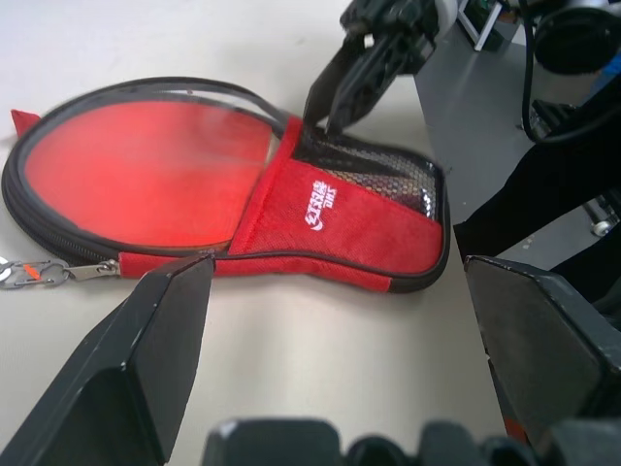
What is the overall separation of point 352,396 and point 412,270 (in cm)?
8.5

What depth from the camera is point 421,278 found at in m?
0.222

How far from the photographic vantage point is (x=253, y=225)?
23.1 centimetres

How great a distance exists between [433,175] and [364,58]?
97mm

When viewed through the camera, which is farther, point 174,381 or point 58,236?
point 58,236

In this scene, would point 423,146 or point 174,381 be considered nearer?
point 174,381

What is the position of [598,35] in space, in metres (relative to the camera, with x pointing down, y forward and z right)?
(-0.128, 0.242, 0.184)

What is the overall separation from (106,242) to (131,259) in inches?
0.72

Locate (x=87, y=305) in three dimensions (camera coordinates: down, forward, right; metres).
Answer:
(0.035, 0.187, -0.109)

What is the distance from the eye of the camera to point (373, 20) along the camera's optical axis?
24.0 cm

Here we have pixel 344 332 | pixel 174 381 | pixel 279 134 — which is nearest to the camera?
pixel 174 381

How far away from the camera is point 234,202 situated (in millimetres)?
248

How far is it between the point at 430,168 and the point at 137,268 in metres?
0.212

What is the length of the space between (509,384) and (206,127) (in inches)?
10.68

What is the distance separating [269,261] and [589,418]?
0.170 meters

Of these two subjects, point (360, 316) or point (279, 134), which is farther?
point (279, 134)

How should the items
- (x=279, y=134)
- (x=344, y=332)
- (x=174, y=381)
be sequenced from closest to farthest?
(x=174, y=381) < (x=344, y=332) < (x=279, y=134)

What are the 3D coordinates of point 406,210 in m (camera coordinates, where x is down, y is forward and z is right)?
(-0.016, 0.252, 0.063)

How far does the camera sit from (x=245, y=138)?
29.5 centimetres

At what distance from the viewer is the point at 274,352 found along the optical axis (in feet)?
0.616

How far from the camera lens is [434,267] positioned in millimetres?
231

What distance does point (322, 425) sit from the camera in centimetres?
5.1

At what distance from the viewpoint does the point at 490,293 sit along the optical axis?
0.302ft
